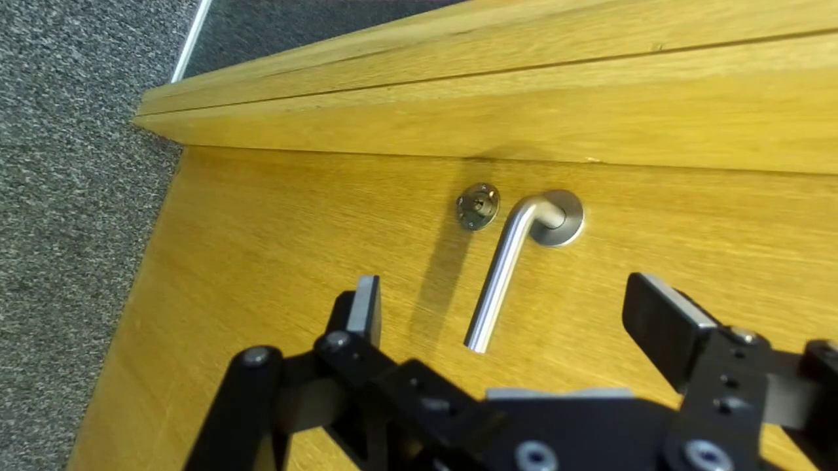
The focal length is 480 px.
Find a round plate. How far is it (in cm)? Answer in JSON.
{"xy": [571, 222], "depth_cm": 36.7}
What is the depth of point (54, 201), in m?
1.00
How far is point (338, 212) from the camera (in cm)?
61.0
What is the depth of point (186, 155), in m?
1.12
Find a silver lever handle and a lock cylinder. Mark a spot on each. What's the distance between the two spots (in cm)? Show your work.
Silver lever handle: pixel (500, 281), depth: about 33.6 cm
Lock cylinder: pixel (478, 207), depth: about 42.5 cm
Gap in the image plane: about 5.9 cm
Depth gap = 42.5 - 33.6 = 8.9 cm
Total distance = sqrt(gap in the image plane^2 + depth gap^2) = sqrt(5.9^2 + 8.9^2) = 10.7 cm
